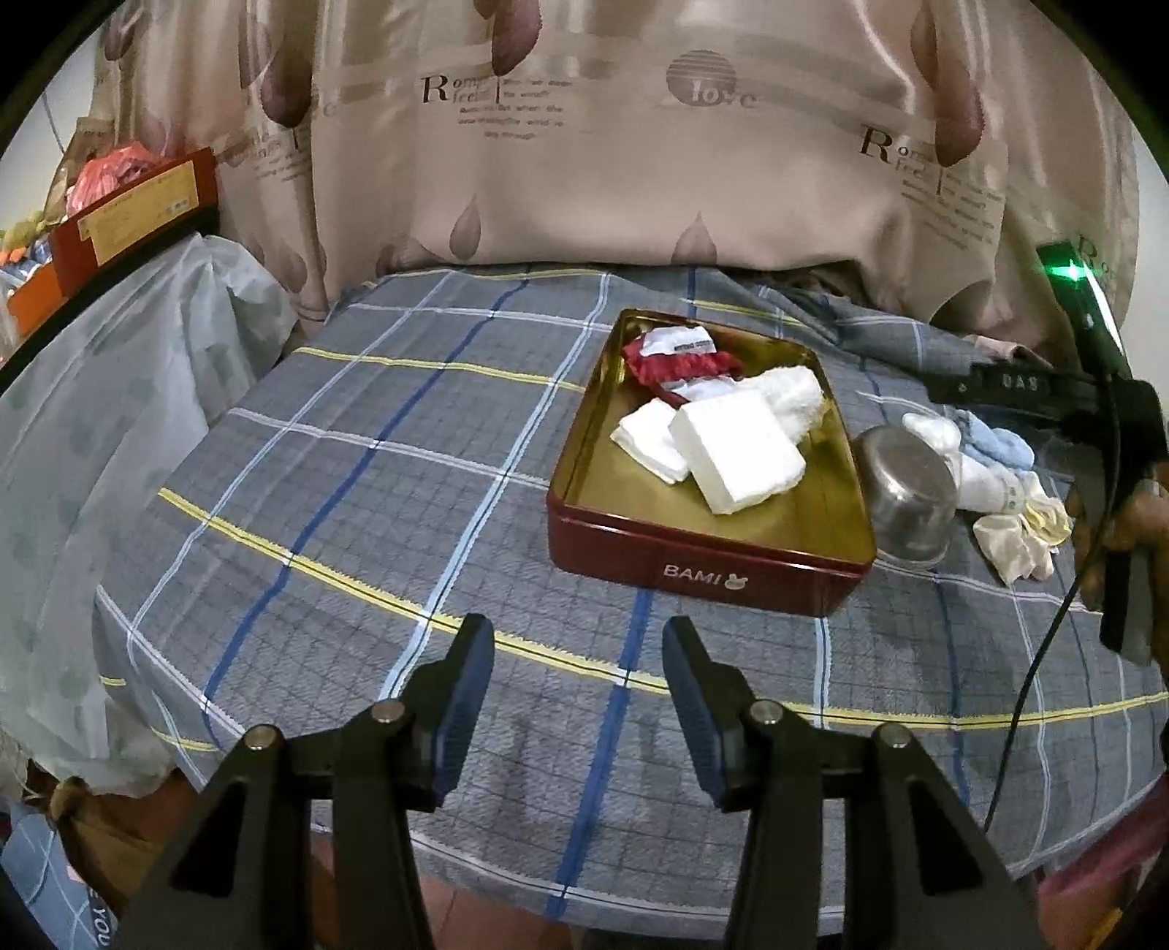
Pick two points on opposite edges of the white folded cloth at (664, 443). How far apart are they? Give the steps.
Real size ≈ 5.2 cm
Opposite edges: (631, 413), (688, 465)
Size in the image = √((688 − 631)² + (465 − 413)²) = 77 px
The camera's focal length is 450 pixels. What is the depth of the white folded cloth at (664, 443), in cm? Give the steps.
Depth = focal length × real size / size in the image = 450 × 5.2 / 77 = 30.4 cm
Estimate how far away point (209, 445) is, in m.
0.308
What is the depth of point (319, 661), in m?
0.196
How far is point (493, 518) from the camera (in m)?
0.265
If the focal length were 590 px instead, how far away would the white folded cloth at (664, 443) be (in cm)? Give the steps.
Depth = focal length × real size / size in the image = 590 × 5.2 / 77 = 39.8 cm
